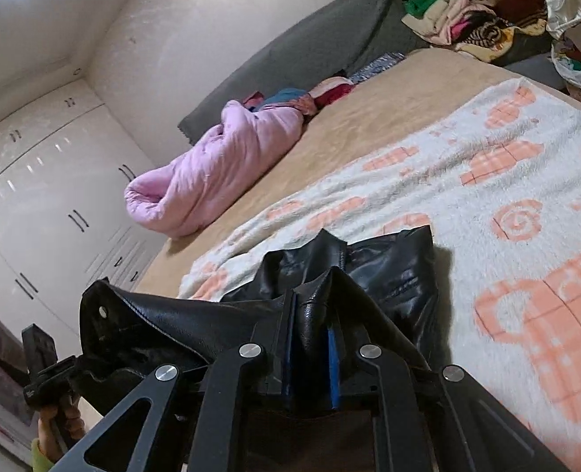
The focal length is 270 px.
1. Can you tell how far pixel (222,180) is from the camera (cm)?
Maybe 109.4 cm.
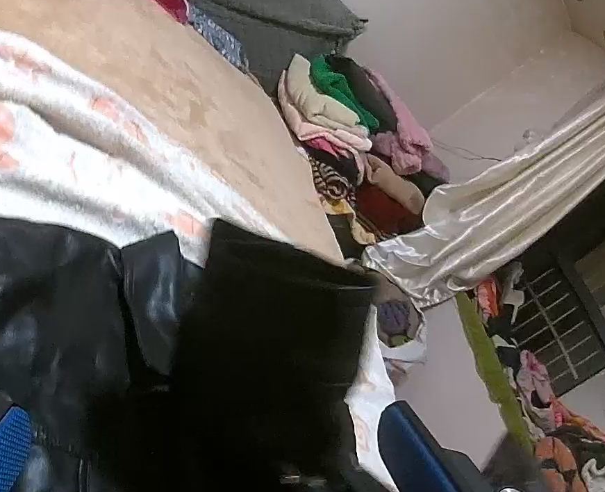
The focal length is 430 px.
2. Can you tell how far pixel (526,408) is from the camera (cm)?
Maybe 176.9 cm.
